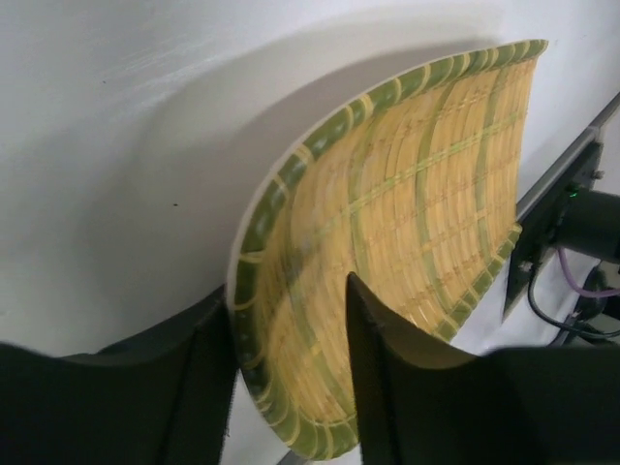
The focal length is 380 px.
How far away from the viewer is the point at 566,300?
60.1cm

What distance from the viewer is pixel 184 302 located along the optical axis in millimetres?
135

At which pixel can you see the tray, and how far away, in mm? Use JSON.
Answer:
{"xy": [417, 194], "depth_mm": 200}

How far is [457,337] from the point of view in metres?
0.33

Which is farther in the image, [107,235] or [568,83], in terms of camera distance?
[568,83]

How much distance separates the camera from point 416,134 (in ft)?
0.59

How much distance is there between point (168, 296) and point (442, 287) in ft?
0.55

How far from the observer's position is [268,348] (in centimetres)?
13.7

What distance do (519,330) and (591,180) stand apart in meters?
0.20

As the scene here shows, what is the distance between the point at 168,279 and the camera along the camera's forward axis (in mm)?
128

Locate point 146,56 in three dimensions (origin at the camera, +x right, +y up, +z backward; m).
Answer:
(-0.044, 0.048, -0.102)

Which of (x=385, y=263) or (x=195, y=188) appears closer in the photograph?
(x=195, y=188)

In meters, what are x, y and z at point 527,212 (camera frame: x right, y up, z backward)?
(0.195, 0.021, -0.339)

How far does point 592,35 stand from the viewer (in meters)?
0.32

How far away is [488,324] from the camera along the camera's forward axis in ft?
1.23

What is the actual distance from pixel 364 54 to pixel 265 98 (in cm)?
5.2

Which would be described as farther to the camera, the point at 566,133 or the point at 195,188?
the point at 566,133

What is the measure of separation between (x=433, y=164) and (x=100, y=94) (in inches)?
6.24
